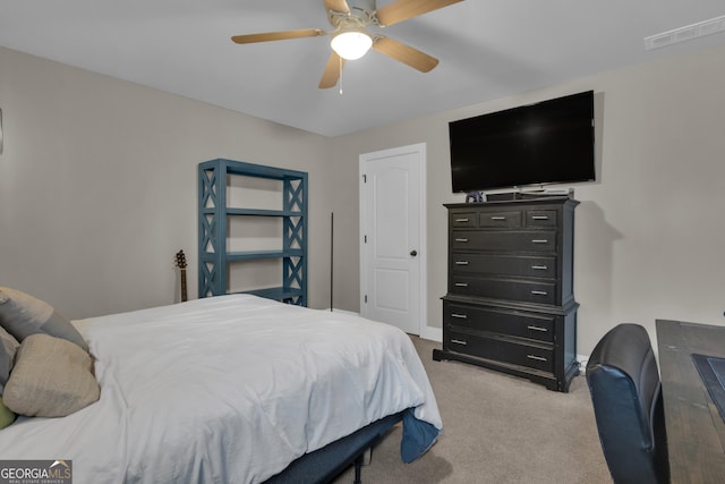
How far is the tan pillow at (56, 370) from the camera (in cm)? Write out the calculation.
Opposite edges: (2, 395), (100, 395)
Real span: about 28.4 cm
Span in pixels = 100 - 2 = 98 px
Focal length: about 350 px
Distance from the camera = focal length * real span / span in pixels = 350 * 28.4 / 98 = 101.4 cm
